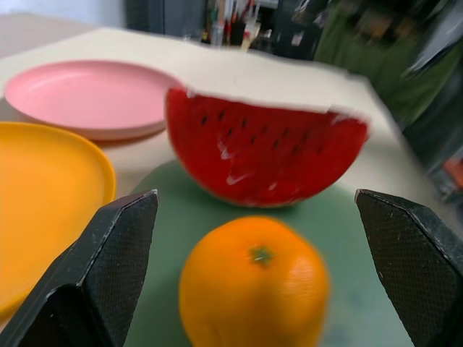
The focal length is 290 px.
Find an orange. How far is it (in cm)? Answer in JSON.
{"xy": [253, 288], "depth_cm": 11.3}
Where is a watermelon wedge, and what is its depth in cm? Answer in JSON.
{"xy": [263, 155], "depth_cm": 21.5}
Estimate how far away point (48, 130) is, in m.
0.249
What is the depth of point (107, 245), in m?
0.063
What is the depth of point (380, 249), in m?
0.086
